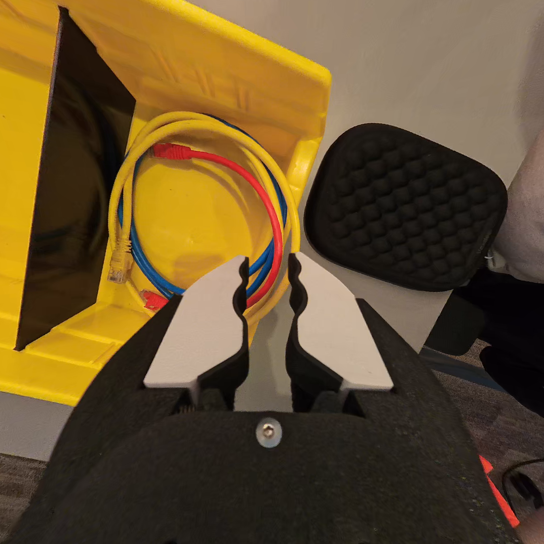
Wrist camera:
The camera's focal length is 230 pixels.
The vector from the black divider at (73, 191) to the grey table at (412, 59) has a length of 11.4 in.
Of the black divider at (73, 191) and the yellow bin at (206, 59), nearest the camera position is the yellow bin.
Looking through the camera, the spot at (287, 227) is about 6.2 in away.
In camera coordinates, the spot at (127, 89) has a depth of 6.8 in.
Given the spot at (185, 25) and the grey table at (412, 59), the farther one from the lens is the grey table at (412, 59).
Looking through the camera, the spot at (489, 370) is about 22.3 in away.
